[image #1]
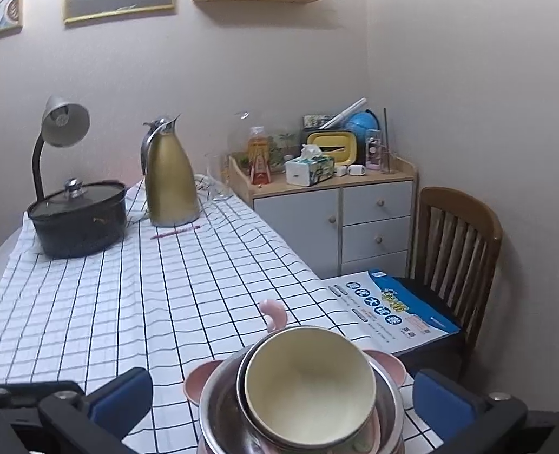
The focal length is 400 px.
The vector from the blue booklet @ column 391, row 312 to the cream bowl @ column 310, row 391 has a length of 851 millimetres.
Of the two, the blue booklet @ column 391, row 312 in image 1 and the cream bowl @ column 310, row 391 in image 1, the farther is the blue booklet.
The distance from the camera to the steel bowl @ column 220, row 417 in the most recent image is 320 millimetres.
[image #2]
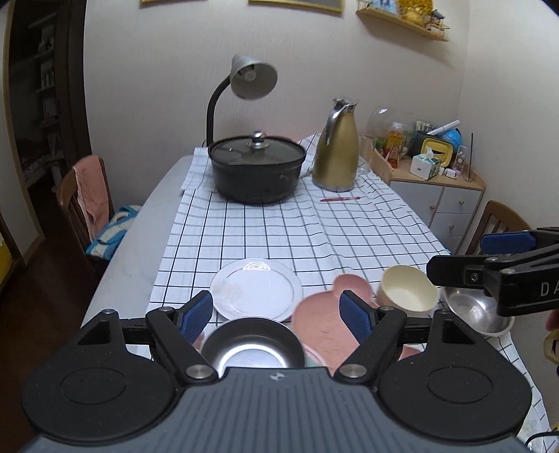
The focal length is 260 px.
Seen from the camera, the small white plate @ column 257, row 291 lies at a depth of 440 millimetres.
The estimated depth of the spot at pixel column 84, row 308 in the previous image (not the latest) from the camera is 664 millimetres.
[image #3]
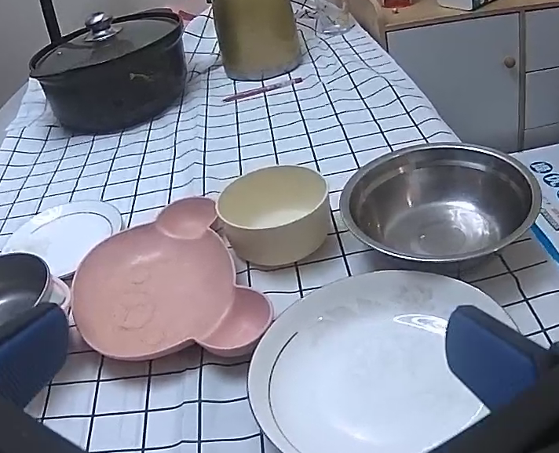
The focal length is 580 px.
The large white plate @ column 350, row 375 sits 434 millimetres from the camera.
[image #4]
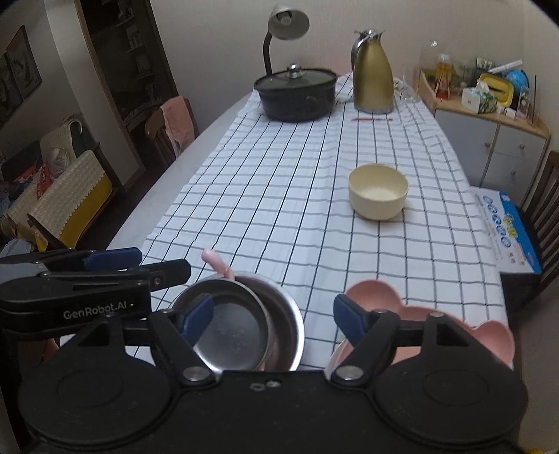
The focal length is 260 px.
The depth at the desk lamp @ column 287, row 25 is 664 millimetres.
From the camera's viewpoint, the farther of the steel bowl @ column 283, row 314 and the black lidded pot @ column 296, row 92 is the black lidded pot.
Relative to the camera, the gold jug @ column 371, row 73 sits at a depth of 642 millimetres.
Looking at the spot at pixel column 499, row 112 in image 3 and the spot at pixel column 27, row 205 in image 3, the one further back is the spot at pixel column 499, row 112 in image 3.
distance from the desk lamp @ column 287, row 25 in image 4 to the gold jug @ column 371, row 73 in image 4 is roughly 340 millimetres
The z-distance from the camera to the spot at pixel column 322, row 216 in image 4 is 467 millimetres.
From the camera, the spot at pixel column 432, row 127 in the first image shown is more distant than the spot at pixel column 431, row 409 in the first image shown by 1129 millimetres.
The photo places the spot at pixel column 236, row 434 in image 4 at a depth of 38 millimetres.
